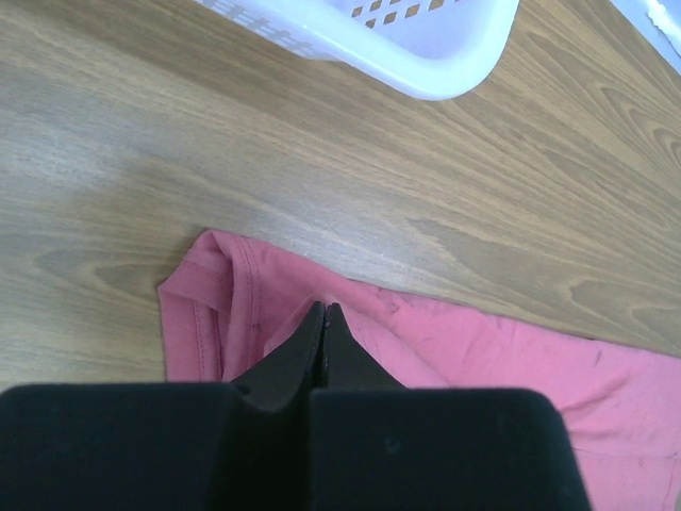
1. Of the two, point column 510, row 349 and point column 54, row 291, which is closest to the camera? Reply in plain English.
Closer: point column 54, row 291
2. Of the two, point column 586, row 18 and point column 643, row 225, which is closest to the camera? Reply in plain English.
Closer: point column 586, row 18
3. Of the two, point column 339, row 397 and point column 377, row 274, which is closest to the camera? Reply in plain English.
Closer: point column 339, row 397
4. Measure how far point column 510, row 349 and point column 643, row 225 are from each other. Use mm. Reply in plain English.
They're about 209 millimeters apart.
